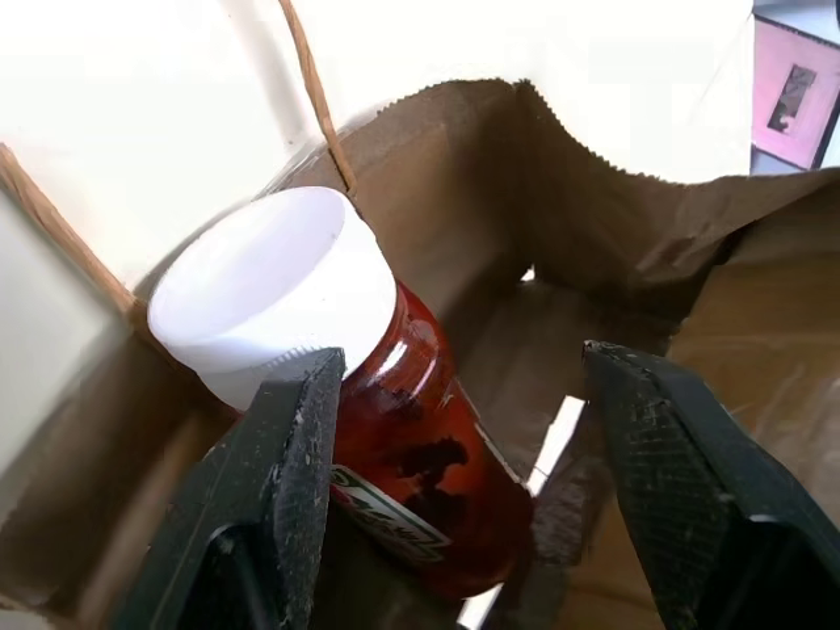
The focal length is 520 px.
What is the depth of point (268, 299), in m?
0.095
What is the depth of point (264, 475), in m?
0.063
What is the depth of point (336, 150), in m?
0.151
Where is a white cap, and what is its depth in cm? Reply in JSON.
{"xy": [286, 278], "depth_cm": 9.7}
